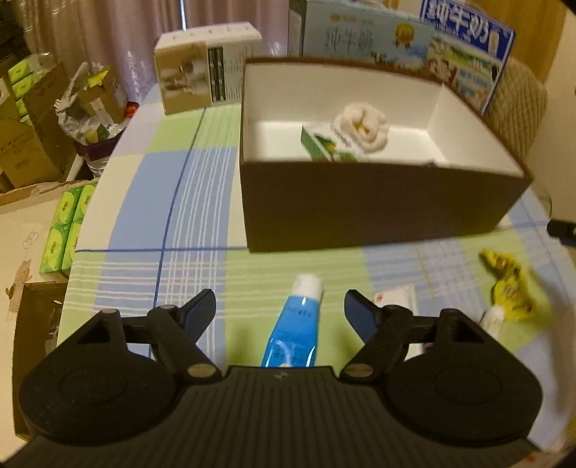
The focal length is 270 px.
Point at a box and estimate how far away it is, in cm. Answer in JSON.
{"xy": [445, 178], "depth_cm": 20.6}
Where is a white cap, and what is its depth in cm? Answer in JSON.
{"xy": [306, 285], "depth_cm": 23.4}
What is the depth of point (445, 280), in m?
0.27
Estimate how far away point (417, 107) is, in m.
0.40
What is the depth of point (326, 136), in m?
0.35
